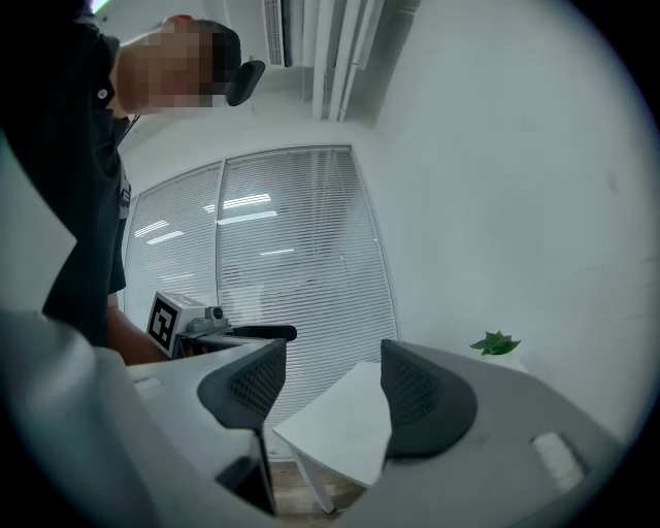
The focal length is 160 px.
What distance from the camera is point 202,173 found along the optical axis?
1.003 metres

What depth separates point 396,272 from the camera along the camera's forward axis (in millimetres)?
965

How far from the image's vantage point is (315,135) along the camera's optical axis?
1.140 meters

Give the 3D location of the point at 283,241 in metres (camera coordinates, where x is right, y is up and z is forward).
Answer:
(-0.297, 0.127, 0.959)

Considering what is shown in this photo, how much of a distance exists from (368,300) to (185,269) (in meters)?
1.265

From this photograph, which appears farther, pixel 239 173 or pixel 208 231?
pixel 239 173

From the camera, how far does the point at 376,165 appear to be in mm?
1115

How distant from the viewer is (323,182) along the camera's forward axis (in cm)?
106.6

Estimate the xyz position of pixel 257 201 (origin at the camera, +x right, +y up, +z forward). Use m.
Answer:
(-0.510, 0.423, 0.996)

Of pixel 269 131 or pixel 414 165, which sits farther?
pixel 269 131

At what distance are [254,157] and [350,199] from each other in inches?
34.54

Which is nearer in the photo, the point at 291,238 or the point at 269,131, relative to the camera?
the point at 291,238

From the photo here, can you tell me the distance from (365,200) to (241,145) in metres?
1.180

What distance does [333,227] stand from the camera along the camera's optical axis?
3.294ft

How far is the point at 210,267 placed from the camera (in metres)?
0.872

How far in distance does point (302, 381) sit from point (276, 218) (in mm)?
1046

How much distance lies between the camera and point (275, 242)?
0.953m

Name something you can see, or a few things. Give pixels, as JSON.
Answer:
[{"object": "small green plant", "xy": [495, 342]}]
